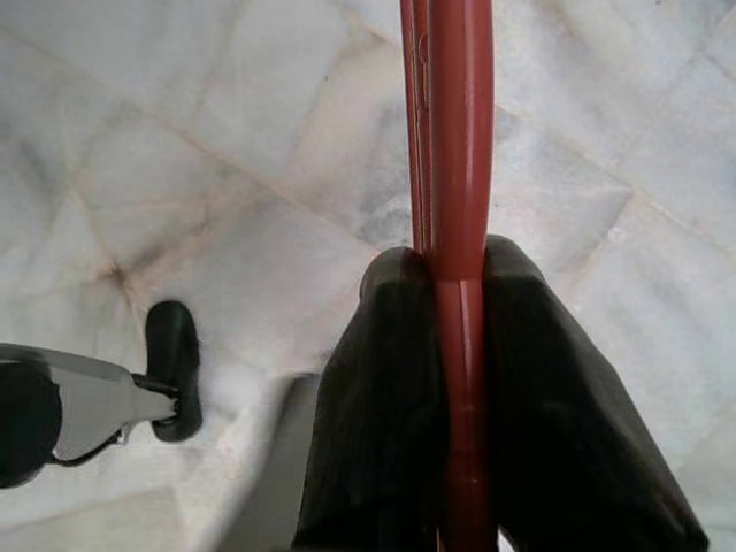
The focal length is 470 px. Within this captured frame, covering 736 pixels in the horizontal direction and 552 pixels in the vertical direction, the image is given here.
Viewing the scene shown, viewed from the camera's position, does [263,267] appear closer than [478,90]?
No

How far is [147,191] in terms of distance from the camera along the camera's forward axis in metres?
0.622

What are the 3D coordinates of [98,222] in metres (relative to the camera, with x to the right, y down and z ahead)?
(-0.373, -0.071, 0.627)

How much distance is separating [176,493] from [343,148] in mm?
526

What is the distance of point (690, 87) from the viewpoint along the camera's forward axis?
592 mm

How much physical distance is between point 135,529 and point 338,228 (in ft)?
1.668

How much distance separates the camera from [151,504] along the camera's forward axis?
64.2 cm

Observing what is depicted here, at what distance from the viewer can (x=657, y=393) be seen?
61.1cm

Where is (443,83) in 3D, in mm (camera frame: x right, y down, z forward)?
(10, -28, 67)

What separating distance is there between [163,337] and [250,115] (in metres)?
0.312

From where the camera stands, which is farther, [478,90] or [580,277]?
[580,277]

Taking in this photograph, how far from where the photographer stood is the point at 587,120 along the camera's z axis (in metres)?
0.599

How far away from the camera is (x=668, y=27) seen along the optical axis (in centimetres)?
59.1

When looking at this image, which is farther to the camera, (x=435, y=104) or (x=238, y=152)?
(x=238, y=152)

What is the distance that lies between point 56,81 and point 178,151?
19.8 centimetres

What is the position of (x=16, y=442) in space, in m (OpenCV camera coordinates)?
(-0.247, 0.116, 0.319)

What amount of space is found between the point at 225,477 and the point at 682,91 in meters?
0.794

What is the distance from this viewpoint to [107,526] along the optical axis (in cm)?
64.6

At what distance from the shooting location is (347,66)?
23.73 inches

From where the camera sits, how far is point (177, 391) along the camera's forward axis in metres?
0.585

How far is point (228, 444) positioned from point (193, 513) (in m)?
0.111
